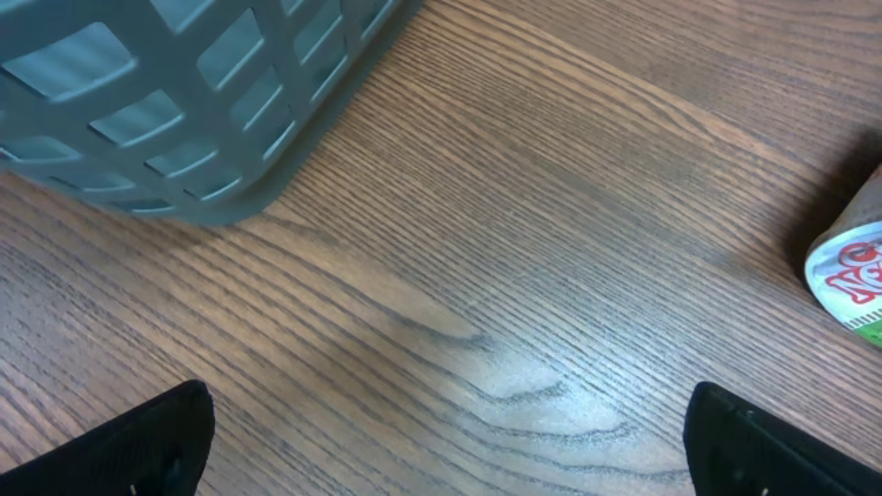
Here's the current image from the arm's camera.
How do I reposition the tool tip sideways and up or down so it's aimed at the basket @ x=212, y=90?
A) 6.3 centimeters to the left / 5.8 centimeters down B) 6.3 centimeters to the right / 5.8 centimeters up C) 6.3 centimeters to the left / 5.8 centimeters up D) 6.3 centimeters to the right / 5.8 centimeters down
C
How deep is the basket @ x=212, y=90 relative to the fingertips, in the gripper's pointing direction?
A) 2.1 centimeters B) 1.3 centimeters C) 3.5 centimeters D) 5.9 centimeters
D
